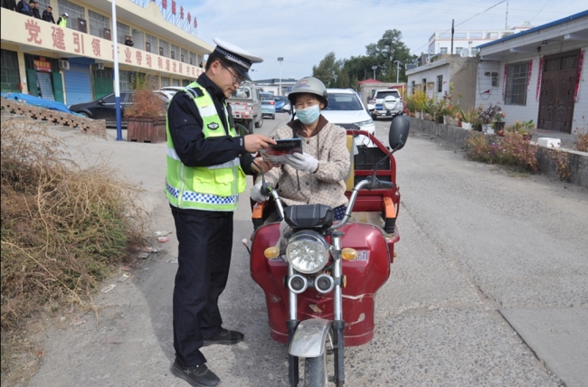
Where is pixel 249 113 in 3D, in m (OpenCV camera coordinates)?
(-1.61, -2.87, 17.19)

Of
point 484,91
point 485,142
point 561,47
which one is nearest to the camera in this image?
point 485,142

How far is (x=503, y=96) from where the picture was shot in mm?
21625

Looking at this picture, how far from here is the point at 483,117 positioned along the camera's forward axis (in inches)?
544

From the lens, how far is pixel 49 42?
19562 millimetres

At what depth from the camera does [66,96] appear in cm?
2341

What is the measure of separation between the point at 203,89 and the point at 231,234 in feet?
3.32

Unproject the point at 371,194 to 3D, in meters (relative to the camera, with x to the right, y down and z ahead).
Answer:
(0.69, 0.01, 4.27)

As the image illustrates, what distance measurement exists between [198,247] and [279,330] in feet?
2.43

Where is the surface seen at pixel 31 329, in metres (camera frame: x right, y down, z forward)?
(-1.91, 0.99, 3.49)

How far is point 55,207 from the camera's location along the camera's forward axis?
4133 mm

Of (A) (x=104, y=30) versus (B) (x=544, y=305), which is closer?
(B) (x=544, y=305)

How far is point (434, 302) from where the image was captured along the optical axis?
4008 mm

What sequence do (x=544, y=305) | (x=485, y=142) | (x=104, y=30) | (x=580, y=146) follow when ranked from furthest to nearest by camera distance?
(x=104, y=30)
(x=485, y=142)
(x=580, y=146)
(x=544, y=305)

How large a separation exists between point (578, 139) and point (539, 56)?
34.0 ft

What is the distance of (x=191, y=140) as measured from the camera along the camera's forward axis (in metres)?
2.68

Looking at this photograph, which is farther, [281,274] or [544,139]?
[544,139]

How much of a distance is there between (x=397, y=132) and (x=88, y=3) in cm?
2708

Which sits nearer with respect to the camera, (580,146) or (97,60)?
(580,146)

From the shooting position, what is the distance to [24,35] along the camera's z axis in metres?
18.0

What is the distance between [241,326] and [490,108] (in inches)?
491

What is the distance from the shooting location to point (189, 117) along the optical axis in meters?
2.74

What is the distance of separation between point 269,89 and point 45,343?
2737 inches
